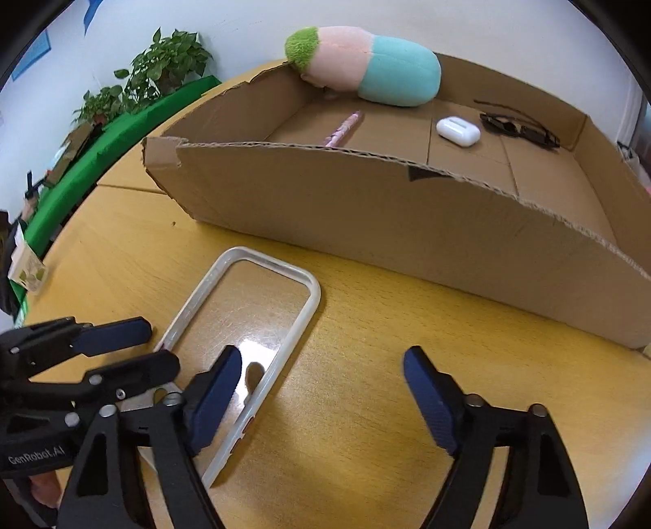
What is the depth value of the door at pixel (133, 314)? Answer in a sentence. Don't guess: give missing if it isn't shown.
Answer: missing
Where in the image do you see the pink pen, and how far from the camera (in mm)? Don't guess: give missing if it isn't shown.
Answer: (344, 128), 207 mm
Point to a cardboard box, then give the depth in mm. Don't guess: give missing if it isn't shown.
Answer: (366, 212), 97 mm
